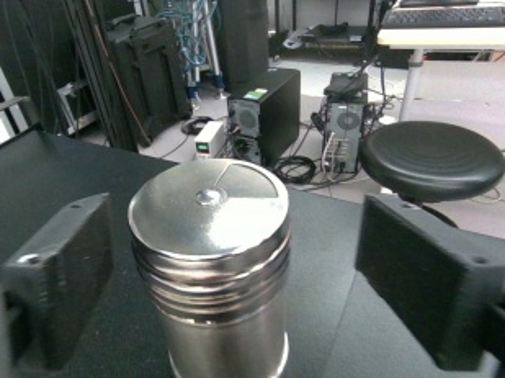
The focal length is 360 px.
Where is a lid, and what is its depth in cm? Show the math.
Location: (208, 221)
Edges: (129, 223), (286, 216)
Span in the image = √((286 - 129)² + (223 - 216)²) = 157 px
Actual span ≈ 3.7 cm
Distance = focal length × actual span / span in the image = 360 × 3.7 / 157 = 8.5 cm
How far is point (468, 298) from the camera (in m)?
0.062
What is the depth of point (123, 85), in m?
1.748
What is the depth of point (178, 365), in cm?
11.1
